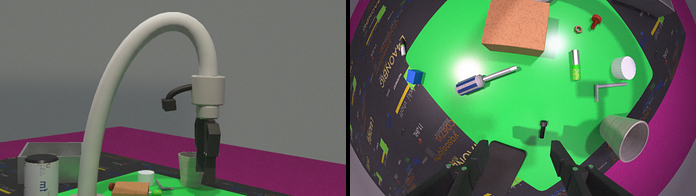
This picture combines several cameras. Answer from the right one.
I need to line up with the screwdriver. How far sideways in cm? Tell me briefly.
Should be 6.1 centimetres to the left.
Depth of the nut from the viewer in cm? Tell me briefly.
Maybe 20.0 centimetres.
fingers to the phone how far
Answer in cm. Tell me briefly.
The phone is 11.6 centimetres away.
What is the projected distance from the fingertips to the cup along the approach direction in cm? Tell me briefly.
0.9 centimetres in the pointing direction.
